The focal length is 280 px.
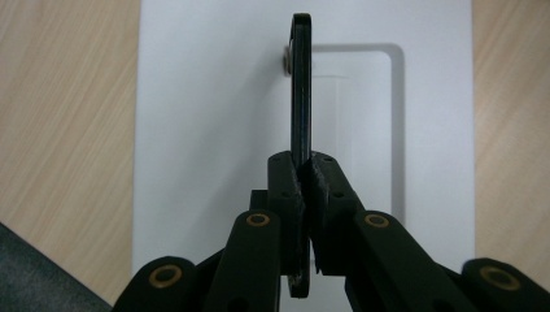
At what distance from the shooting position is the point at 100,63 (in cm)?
19.5

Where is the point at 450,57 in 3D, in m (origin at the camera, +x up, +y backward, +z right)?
(0.058, -0.166, 0.104)

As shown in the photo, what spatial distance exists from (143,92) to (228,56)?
0.06 meters

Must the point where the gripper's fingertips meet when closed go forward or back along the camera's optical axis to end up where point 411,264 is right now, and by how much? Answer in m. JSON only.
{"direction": "back", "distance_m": 0.056}

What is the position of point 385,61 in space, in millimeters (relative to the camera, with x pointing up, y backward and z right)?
(57, -171, 67)

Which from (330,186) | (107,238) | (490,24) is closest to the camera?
(330,186)

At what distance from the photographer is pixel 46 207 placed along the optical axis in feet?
0.66

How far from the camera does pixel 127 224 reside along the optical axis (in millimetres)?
195

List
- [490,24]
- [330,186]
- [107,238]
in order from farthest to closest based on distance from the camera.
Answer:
[107,238], [490,24], [330,186]

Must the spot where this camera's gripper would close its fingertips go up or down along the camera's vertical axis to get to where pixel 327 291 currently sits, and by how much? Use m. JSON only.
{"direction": "down", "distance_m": 0.076}

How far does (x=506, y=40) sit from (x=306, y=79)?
136 millimetres

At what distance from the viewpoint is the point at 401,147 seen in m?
0.17

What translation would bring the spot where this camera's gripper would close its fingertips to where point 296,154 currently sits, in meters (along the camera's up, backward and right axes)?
(0.008, -0.002, -0.001)

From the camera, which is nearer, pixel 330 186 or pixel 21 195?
pixel 330 186

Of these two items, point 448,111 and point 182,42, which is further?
point 182,42

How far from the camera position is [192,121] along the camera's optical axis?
0.615 ft

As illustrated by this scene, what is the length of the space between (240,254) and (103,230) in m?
0.18

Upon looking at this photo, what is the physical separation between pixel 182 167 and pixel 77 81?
9.8cm

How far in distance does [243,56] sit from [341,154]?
8.9cm

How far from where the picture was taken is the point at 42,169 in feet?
0.66

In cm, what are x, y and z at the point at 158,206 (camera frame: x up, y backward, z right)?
(-3.4, -19.1, -7.9)

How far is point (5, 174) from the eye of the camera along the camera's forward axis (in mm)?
206

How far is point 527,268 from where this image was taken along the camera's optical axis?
0.16 m

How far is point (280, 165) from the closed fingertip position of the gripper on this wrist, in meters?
0.01

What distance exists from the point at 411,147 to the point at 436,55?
0.186 ft

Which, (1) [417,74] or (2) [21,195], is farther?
(2) [21,195]

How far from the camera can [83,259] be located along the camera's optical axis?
199 millimetres
